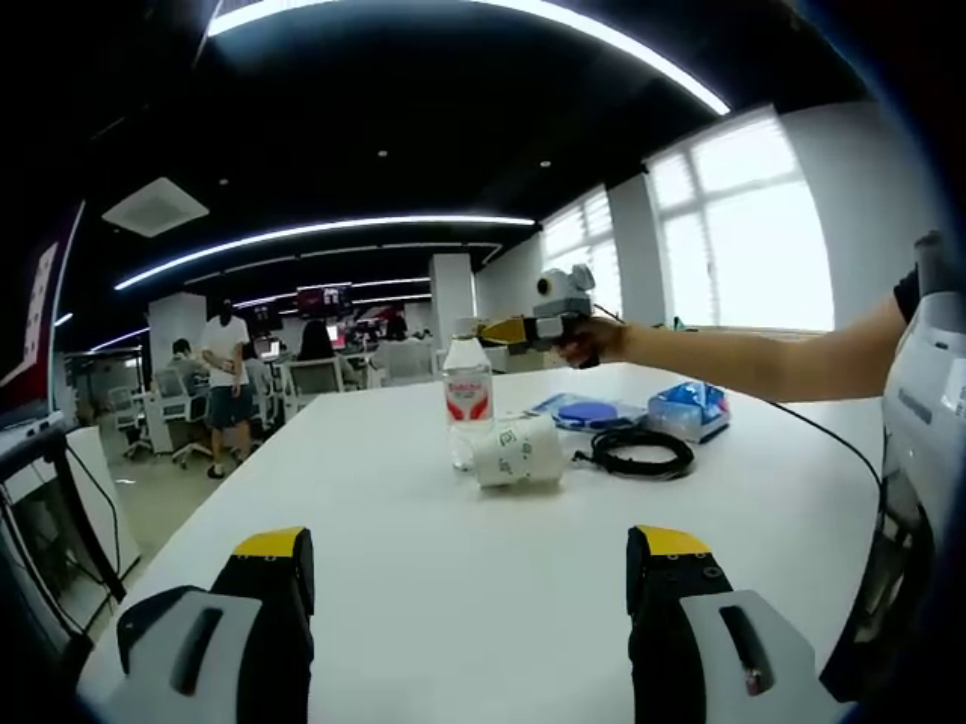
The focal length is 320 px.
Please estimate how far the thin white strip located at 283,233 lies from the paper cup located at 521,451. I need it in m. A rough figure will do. approx. 4.9 m
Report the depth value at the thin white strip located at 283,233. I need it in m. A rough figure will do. approx. 3.6 m
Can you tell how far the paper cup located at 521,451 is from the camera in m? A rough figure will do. approx. 0.3 m
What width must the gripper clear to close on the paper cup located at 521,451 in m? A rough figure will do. approx. 0.1 m
